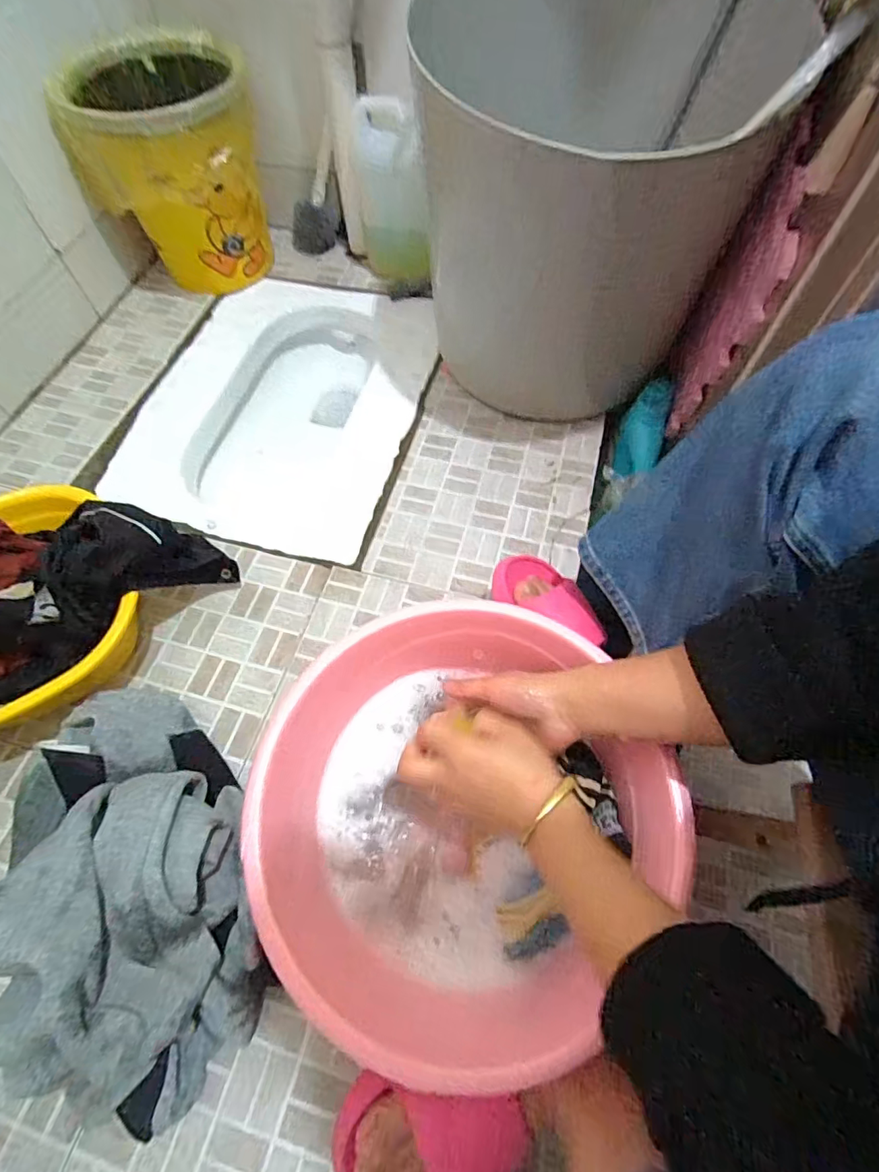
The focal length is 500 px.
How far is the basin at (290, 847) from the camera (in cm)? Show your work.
Edges: (467, 599), (467, 1097)
Real size ≈ 44.1 cm
Apparent size = 1097 - 599 = 498 px
Depth = focal length * real size / apparent size = 500 * 44.1 / 498 = 44.3 cm
